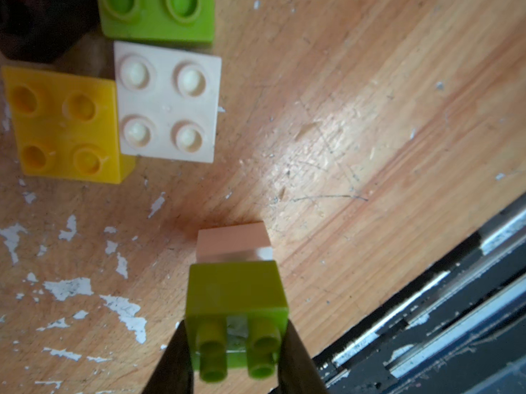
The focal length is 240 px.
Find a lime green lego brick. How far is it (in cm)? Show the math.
Pixel: (170, 15)
Edges: (100, 15), (214, 15)
Apparent span = 214 - 100 = 114 px
Actual span ≈ 3.3 cm
Distance = focal length · actual span / apparent span = 240 · 3.3 / 114 = 6.9 cm
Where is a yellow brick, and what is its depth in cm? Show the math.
Pixel: (63, 107)
Edges: (62, 177), (72, 75)
Apparent span = √((72 - 62)² + (177 - 75)²) = 102 px
Actual span ≈ 3.2 cm
Distance = focal length · actual span / apparent span = 240 · 3.2 / 102 = 7.5 cm
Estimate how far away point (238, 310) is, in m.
0.073
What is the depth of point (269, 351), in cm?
7.3
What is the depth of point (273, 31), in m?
0.087
